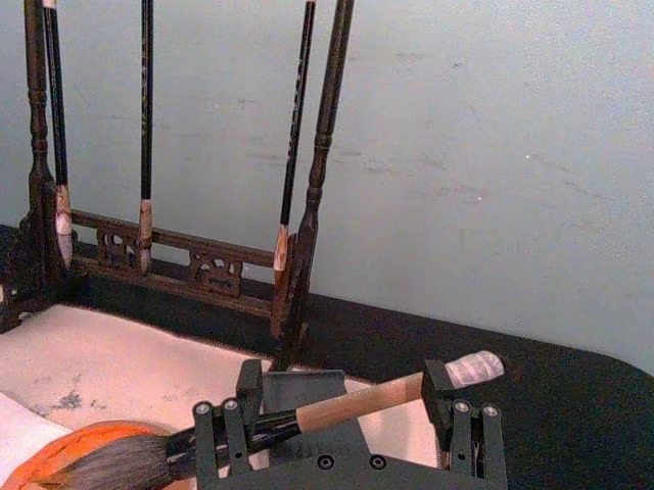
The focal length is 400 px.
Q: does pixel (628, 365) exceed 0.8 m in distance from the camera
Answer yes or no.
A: No
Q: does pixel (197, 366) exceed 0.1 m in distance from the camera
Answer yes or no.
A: Yes
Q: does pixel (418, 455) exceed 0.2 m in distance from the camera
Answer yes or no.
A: Yes
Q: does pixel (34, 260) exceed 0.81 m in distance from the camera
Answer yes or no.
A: No
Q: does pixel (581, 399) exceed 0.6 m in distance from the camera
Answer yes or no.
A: No
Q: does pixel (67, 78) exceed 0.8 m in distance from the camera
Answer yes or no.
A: No
